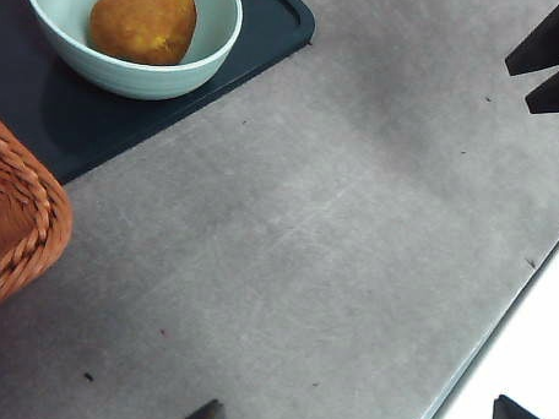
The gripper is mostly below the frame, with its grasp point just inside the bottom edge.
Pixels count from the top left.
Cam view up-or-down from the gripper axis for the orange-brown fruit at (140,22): up
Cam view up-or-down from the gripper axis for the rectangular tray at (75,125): up
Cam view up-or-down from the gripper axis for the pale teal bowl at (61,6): up
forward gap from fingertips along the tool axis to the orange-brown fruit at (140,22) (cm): 26
